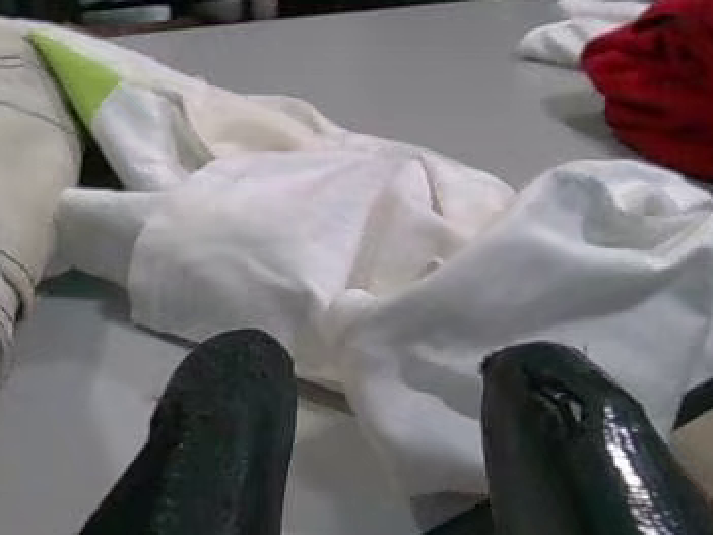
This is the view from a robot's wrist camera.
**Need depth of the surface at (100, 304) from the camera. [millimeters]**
319 mm.

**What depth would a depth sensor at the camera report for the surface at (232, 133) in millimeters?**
387 mm.

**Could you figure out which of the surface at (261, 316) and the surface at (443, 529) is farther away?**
The surface at (261, 316).

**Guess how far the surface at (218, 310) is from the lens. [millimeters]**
291 mm.

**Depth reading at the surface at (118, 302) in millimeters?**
322 mm.

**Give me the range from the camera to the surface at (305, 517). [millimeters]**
227 mm.

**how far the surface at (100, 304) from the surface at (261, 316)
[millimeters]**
78 mm.

